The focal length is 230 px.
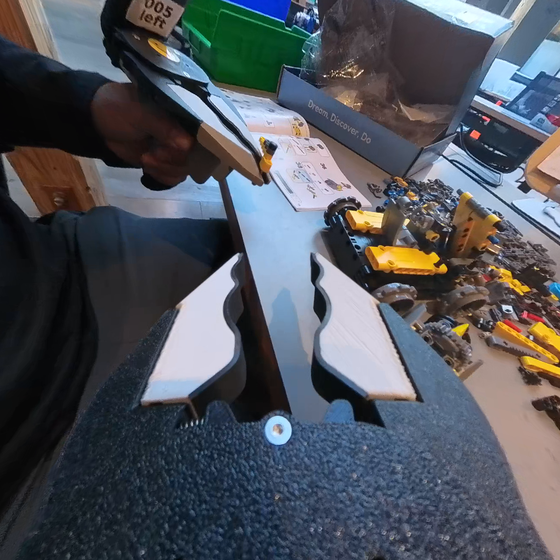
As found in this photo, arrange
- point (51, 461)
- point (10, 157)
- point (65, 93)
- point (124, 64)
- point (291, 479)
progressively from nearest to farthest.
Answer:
1. point (291, 479)
2. point (51, 461)
3. point (124, 64)
4. point (65, 93)
5. point (10, 157)

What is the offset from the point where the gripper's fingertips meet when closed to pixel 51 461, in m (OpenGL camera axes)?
(-0.154, -0.136, -0.005)

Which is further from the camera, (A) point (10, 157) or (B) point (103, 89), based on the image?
(A) point (10, 157)

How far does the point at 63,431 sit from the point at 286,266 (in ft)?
0.674

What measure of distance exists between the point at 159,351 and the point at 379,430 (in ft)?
0.213

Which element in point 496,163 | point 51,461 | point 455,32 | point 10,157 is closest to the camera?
point 51,461

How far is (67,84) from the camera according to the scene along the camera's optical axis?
0.220 meters

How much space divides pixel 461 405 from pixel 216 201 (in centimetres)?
142.5

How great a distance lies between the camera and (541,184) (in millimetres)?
410

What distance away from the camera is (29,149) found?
0.723 metres

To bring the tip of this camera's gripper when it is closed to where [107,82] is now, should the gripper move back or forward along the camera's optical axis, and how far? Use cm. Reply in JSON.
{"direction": "forward", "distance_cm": 7.5}

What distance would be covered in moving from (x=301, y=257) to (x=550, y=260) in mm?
406

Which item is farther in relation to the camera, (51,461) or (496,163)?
(496,163)

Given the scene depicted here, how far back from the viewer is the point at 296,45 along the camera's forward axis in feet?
1.608

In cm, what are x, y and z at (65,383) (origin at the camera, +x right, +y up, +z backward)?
(-15.5, -7.5, -17.0)

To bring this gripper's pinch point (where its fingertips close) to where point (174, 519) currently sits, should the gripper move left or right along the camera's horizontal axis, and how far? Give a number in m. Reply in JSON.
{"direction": "left", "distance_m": 0.017}

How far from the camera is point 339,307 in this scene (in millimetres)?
93

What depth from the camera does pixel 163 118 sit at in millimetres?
206

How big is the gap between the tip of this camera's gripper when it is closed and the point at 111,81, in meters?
0.254

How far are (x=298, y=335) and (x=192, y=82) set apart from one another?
238 millimetres

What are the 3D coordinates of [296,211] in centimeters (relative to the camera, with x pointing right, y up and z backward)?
(1.9, 7.8, -26.8)

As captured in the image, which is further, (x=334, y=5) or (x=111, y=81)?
(x=334, y=5)

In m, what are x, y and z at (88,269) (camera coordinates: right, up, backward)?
(-0.210, 0.012, -0.257)

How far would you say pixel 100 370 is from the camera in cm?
20.0

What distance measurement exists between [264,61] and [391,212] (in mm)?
515

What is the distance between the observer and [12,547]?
0.131 m

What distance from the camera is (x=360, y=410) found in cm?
6.4
